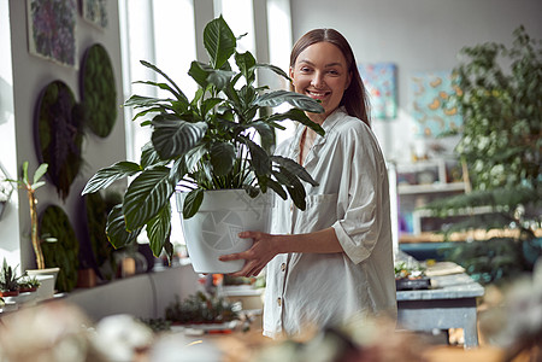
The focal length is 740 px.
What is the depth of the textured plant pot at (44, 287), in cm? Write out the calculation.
Edges: (25, 270), (59, 270)
Real size: about 13.8 cm
Size in the image = 59 - 25 = 34 px
Distance from the camera = focal length * real size / size in the image = 740 * 13.8 / 34 = 300.4 cm
